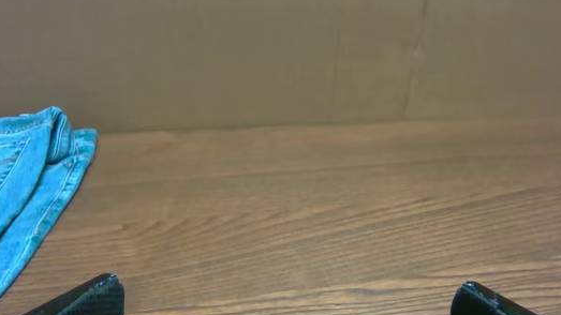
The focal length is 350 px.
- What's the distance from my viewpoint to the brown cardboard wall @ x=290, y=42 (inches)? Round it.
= 22
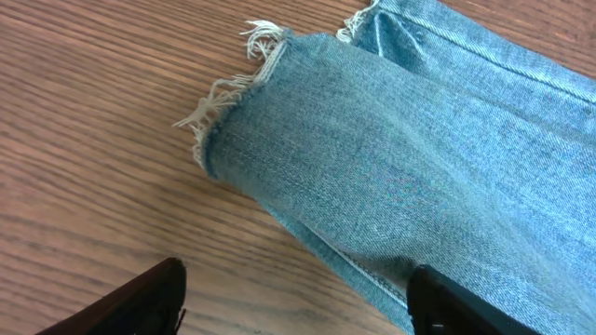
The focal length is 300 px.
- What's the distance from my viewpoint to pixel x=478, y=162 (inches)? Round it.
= 5
